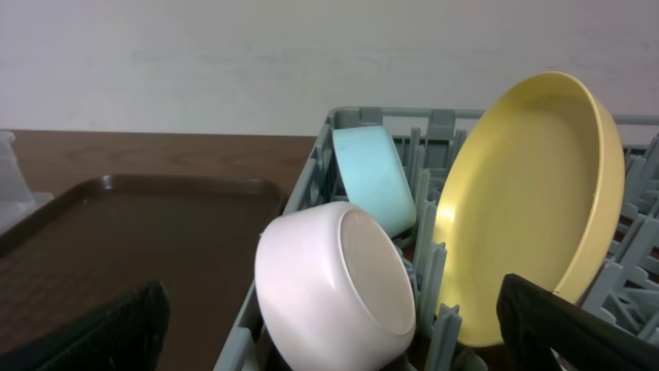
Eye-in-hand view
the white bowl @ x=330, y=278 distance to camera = 16.9 centimetres.
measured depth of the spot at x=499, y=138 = 28.2 centimetres.
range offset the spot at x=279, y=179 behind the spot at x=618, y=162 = 33.6 centimetres.
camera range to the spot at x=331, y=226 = 18.8 centimetres.
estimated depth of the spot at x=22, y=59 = 61.5 centimetres.
